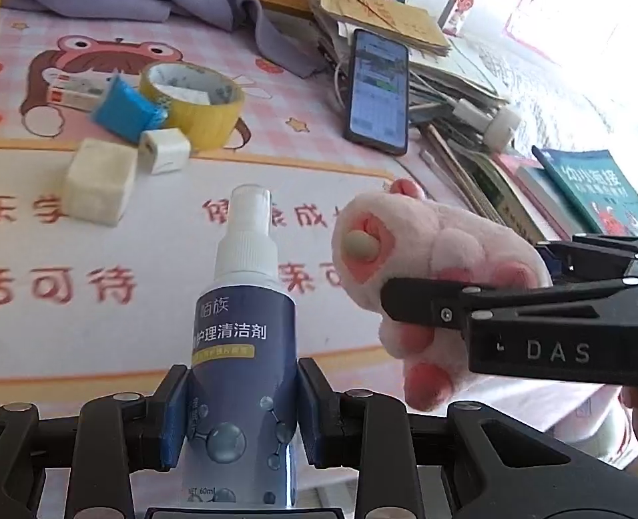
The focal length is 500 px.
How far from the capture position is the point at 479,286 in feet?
0.607

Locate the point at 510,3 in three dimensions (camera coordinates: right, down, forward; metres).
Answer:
(0.540, -0.675, 1.148)

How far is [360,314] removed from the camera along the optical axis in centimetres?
34.4

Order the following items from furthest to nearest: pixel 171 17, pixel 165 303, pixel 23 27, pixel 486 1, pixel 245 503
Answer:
pixel 486 1 > pixel 171 17 > pixel 23 27 > pixel 165 303 > pixel 245 503

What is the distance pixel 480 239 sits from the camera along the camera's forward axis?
20.9cm

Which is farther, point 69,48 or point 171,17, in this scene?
point 171,17

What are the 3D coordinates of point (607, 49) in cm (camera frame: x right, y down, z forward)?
(102.1, -70.0, 139.8)

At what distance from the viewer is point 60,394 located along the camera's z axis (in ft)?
0.690

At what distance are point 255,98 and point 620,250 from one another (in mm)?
402

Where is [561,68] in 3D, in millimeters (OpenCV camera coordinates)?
(800, -599, 1387)

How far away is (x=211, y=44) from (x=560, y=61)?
4.151 ft

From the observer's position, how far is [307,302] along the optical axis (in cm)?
32.9

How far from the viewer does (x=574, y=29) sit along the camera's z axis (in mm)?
1290

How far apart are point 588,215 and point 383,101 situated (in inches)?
10.47

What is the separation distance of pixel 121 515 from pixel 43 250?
0.809ft

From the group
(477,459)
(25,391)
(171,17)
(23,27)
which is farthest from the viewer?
(171,17)

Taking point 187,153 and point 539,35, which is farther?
point 539,35

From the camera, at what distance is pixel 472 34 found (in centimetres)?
116.3

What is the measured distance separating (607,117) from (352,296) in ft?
5.208

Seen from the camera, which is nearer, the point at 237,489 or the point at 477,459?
the point at 477,459

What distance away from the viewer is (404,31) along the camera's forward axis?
60.3cm

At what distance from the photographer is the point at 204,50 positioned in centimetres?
54.6

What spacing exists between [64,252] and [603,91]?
6.077 feet
